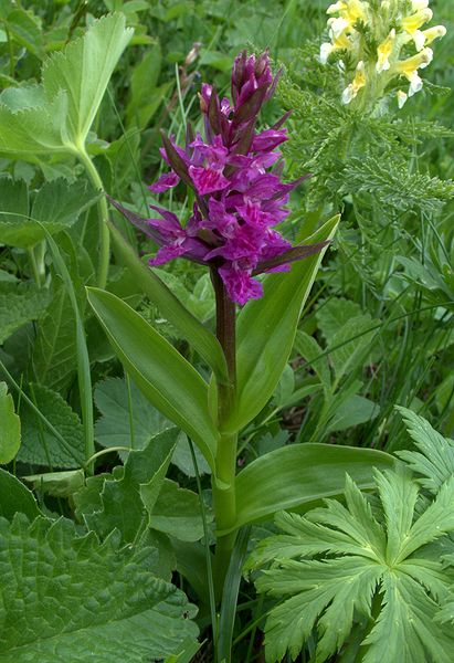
Quick one: depth of the green stem at [228, 438] in inches? No need to be exact. Say it as you would aloud.
Fourteen inches.

Find the distance between the spot at [326, 463] and the camera. [inches] No need to be exact. Say it as you would aloud.
Fourteen inches.

What distance is the spot at [278, 339] from the camera at in inches? No need to be exact. Say it as you would aloud.
Fourteen inches.

Give me the depth of the spot at [243, 204]. [inches] No need to be exact. Say it as you would aloud.
Thirteen inches.

Depth to the spot at [302, 480], please. [inches] No need to be exact. Say it as you would aloud.
Fifteen inches.

